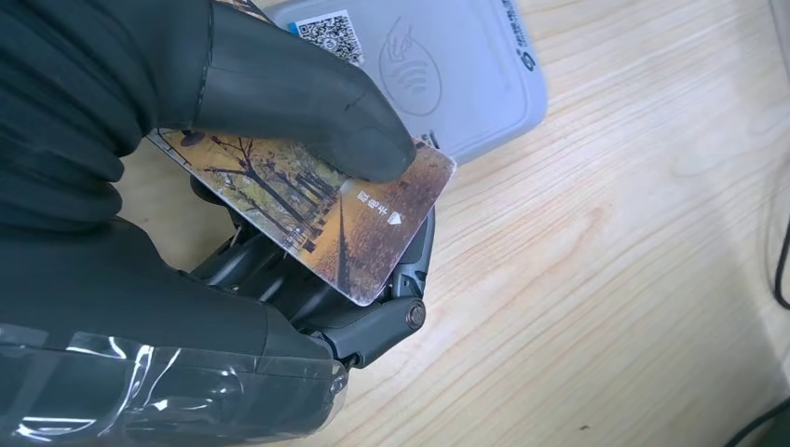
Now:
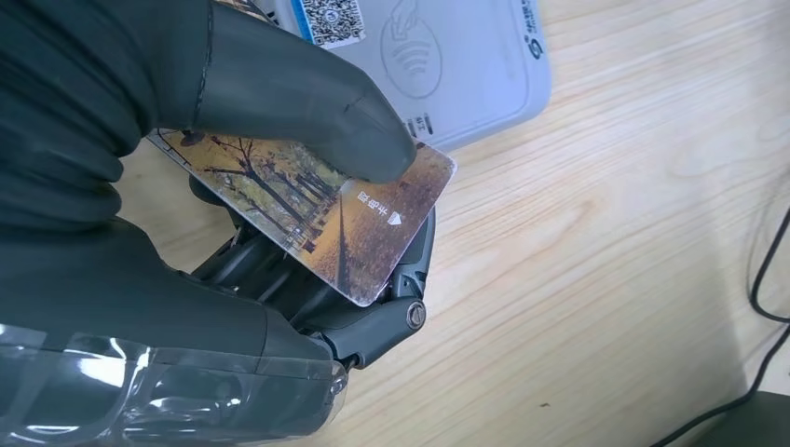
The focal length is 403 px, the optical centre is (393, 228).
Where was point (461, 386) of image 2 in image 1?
[496, 414]
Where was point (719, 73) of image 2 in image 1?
[702, 73]
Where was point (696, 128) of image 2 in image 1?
[690, 128]
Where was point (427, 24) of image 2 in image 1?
[422, 45]
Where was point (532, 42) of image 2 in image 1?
[524, 55]
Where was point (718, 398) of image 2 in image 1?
[764, 403]
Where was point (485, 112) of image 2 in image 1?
[488, 124]
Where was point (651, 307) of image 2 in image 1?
[677, 311]
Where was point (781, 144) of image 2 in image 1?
[773, 137]
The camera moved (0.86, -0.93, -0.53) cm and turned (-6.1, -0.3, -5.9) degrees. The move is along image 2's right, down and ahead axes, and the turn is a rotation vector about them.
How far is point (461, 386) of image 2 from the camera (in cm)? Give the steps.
Same point in image 1: (496, 414)
Lens distortion: small
Corrected for the turn = (496, 414) rotated by (6.1, 0.3, 5.9) degrees = (477, 374)
Disparity in x = 477 − 461 = 16 px
Pixels from centre = 477 − 393 = 84 px
Depth = (focal length × move right − pixels from centre × move ahead) ÷ disparity = (403 × 0.86 − 84 × (-0.53)) ÷ 16 = (346.58 − (-44.52)) ÷ 16 = 391.1 ÷ 16 = 24.4 cm
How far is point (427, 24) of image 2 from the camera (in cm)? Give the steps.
Same point in image 1: (422, 45)
Lens distortion: small
Corrected for the turn = (422, 45) rotated by (6.1, 0.3, 5.9) degrees = (448, -5)
Disparity in y = -5 − 24 = -29 px
Pixels from centre = -5 − 228 = -233 px
Depth = (focal length × move down − pixels from centre × move ahead) ÷ disparity = (403 × (-0.93) − (-233) × (-0.53)) ÷ (-29) = (-374.79 − 123.49) ÷ (-29) = -498.28 ÷ (-29) = 17.2 cm
